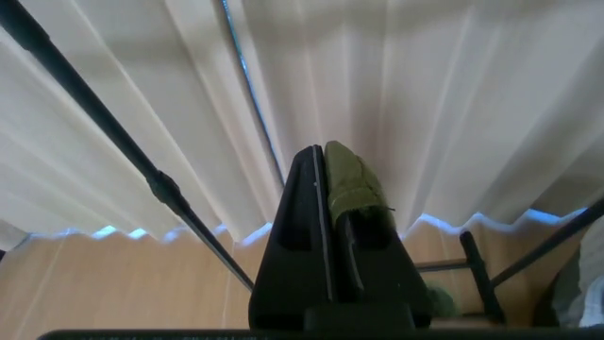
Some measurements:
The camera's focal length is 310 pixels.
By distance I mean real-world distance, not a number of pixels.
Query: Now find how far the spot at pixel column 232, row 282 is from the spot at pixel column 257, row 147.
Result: About 25.7 inches.
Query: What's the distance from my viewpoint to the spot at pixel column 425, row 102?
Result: That's 25.3 inches.
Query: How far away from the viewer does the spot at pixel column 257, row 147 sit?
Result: Maybe 30.0 inches.
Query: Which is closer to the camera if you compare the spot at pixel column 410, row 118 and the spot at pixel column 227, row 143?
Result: The spot at pixel column 410, row 118 is nearer the lens.
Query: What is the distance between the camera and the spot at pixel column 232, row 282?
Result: 46.0 inches, roughly.
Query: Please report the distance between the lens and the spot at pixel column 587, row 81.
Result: I'd say 22.8 inches.
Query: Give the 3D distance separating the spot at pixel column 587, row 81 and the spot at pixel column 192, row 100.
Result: Approximately 30.9 inches.
